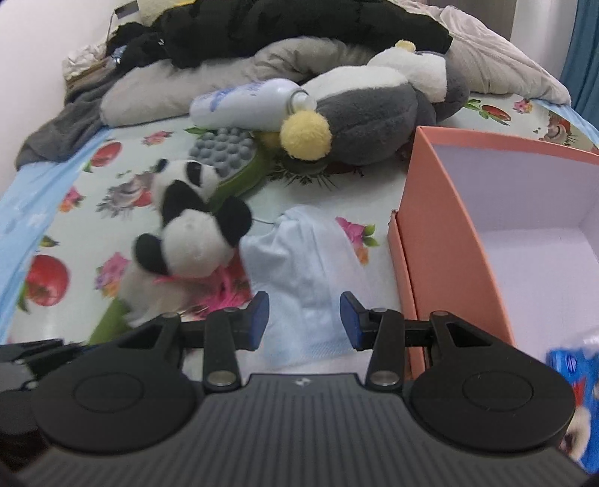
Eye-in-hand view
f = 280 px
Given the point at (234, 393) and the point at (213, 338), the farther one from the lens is the point at (213, 338).
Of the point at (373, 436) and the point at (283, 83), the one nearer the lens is the point at (373, 436).
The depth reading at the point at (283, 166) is 13.1 inches.
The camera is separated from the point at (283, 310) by 7.9 inches.
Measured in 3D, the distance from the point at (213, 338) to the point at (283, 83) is 9.9 inches.
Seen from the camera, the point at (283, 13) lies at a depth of 15.4 inches.
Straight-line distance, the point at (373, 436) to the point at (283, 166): 12.6 inches.
